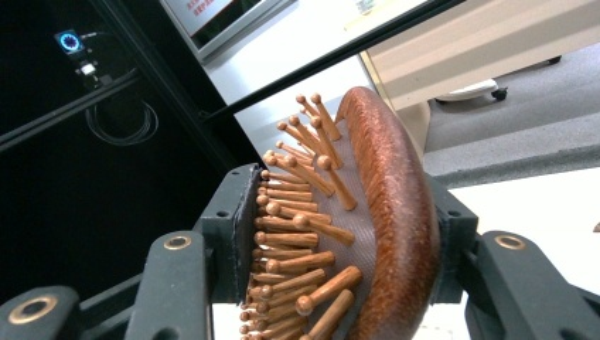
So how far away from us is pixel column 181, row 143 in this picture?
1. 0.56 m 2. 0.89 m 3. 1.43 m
3
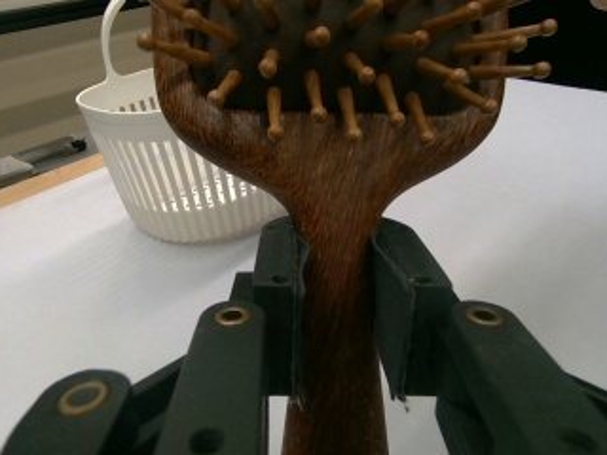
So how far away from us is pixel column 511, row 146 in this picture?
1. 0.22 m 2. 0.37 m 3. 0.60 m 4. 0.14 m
2
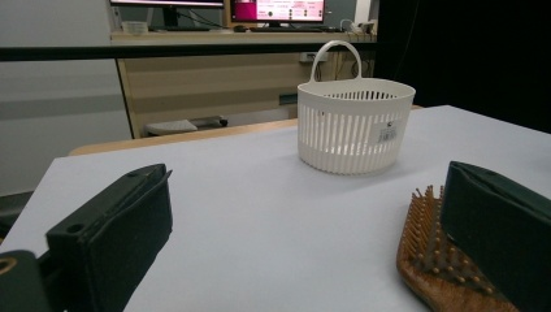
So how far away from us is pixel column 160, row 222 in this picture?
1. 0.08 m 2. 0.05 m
1
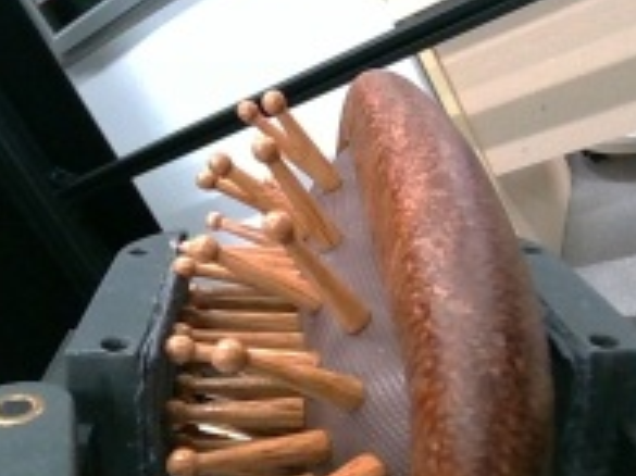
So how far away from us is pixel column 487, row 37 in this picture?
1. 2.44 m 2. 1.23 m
2
